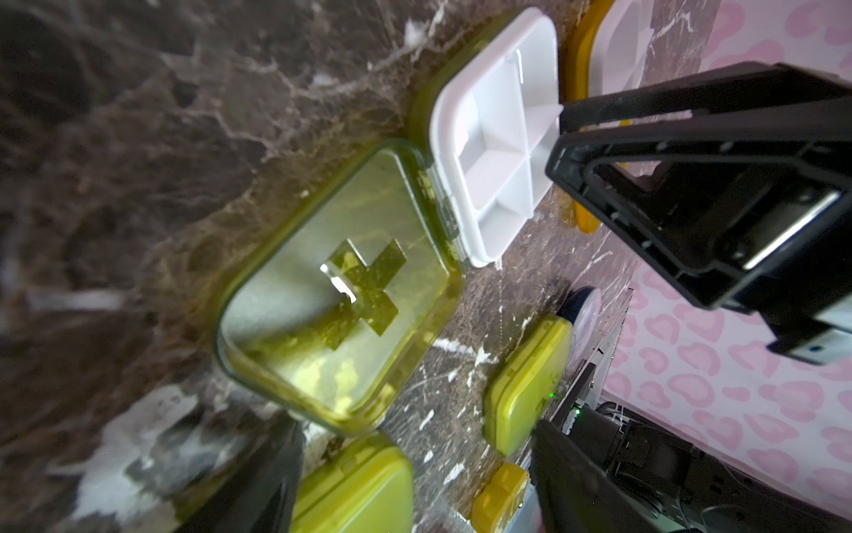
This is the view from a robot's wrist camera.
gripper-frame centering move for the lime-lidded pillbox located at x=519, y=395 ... 7 cm to the right, then 7 cm down
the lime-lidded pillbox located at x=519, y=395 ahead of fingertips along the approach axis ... 8 cm
